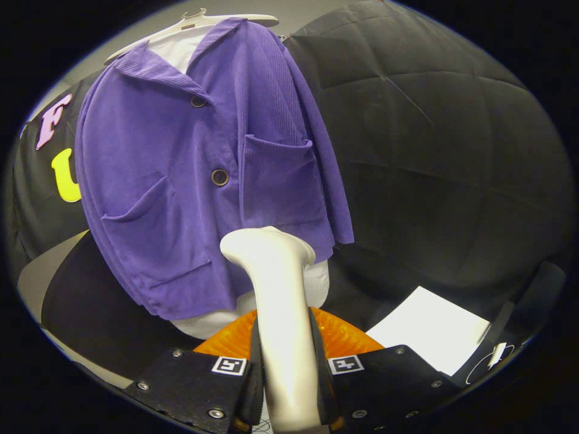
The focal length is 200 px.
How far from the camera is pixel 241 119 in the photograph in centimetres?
20.9

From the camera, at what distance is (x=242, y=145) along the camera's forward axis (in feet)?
0.703

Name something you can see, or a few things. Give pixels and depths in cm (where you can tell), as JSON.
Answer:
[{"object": "white hanger", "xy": [191, 24]}, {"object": "purple jacket", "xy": [197, 181], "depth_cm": 21.1}, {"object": "white shirt", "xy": [180, 48]}, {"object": "white sheet", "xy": [429, 334], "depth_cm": 33.7}, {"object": "dark counter", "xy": [88, 307]}, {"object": "white steamer", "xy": [278, 301], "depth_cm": 11.7}]

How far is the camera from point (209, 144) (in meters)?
0.207

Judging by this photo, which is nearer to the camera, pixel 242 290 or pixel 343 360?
pixel 343 360

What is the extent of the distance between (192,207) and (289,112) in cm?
19.3

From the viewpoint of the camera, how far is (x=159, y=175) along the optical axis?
203 mm

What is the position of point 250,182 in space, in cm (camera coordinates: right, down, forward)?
(-4.6, -4.7, 23.1)

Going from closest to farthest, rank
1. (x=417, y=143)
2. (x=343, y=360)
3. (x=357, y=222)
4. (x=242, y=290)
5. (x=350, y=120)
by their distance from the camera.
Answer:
(x=343, y=360)
(x=242, y=290)
(x=417, y=143)
(x=350, y=120)
(x=357, y=222)

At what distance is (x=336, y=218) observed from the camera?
31.9 centimetres

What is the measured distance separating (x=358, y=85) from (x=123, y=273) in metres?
0.851

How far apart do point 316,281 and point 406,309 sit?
39.1 cm

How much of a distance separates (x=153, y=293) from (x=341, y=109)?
0.807 meters

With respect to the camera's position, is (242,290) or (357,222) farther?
(357,222)

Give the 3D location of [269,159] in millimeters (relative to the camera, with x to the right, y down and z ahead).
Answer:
(-23, -77, 221)

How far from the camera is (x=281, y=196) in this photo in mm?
256

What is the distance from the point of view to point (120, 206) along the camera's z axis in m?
0.189

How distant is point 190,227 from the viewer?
0.230 m
